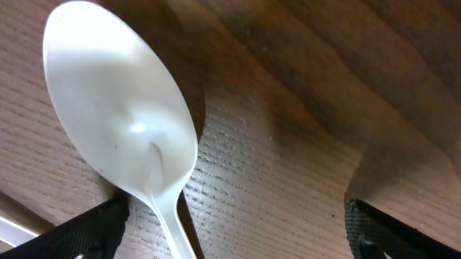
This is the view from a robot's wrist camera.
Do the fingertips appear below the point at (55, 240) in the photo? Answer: no
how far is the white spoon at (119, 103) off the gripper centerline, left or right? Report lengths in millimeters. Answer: left: 34 mm
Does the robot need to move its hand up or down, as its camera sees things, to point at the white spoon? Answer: up
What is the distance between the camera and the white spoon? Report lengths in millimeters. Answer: 71 mm
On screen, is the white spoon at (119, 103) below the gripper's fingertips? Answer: no
